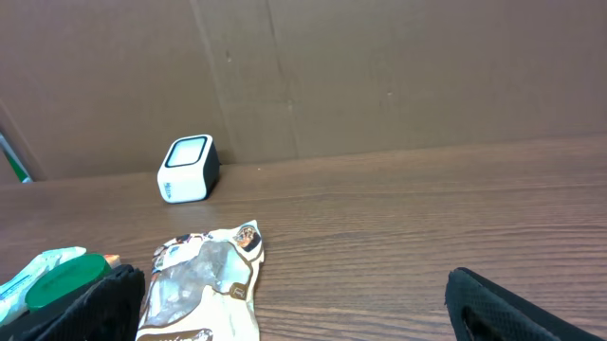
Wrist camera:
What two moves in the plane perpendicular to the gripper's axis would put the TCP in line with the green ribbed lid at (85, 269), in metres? Move 0.207 m to the left and 0.138 m down.
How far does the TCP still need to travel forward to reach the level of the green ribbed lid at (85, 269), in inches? 6.0 in or so.
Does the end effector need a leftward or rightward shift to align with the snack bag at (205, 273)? Should be left.
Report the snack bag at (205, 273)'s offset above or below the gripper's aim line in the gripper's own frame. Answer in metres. The gripper's vertical error to the snack bag at (205, 273), expressed in its own frame, is 0.170 m down.
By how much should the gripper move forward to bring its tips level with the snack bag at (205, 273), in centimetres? About 18.3 cm.
